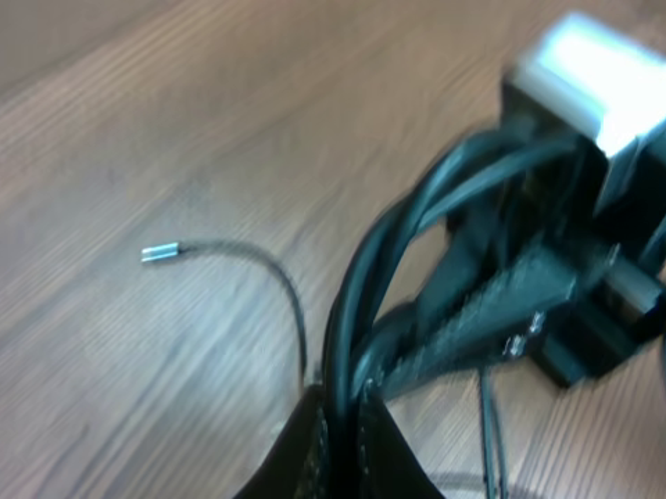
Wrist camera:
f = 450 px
From the viewpoint of this photo, the spot at pixel 308,165 is 0.436 m away.
Between the spot at pixel 393,119 and the spot at pixel 271,426, the one lying at greater depth is the spot at pixel 393,119.
The spot at pixel 286,190 sits 0.421 m from the camera.
The picture puts the spot at pixel 385,157 at a depth of 0.459 m.
The estimated depth of the spot at pixel 461,402 from the camera is 0.391 m.
The spot at pixel 138,45 lies at roughly 0.437 m from the camera.
Measured point to point, the spot at pixel 385,157 and the spot at pixel 138,45 are 0.262 m apart.
